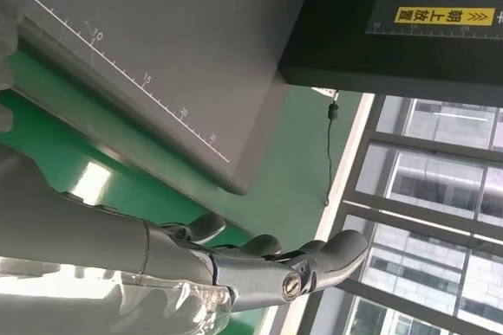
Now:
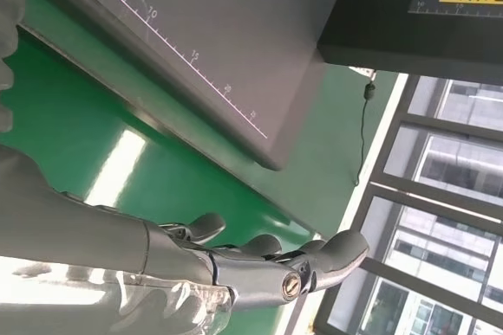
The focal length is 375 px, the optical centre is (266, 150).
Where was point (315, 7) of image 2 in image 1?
[274, 29]
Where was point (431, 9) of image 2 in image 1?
[387, 30]
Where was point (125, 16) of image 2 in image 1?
[67, 39]
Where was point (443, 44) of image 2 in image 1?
[401, 63]
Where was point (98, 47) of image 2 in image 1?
[39, 72]
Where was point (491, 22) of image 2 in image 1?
[445, 42]
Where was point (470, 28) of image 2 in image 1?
[425, 48]
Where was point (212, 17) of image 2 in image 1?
[165, 40]
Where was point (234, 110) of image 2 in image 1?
[193, 134]
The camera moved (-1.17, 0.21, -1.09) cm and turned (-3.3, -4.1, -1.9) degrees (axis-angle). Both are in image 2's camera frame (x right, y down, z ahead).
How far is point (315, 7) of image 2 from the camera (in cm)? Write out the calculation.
Match in image 1: (274, 29)
Lens distortion: small
Corrected for the turn = (274, 29) rotated by (3.3, 4.1, 1.9) degrees = (306, 5)
Shift in x = 306 − 315 = -9 px, too small to triangulate
Depth by eye ≈ 43.9 cm
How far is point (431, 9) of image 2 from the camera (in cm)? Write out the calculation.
Match in image 1: (387, 30)
Lens distortion: small
Corrected for the turn = (387, 30) rotated by (3.3, 4.1, 1.9) degrees = (425, 7)
Shift in x = 425 − 431 = -6 px, too small to triangulate
Depth by eye ≈ 41.9 cm
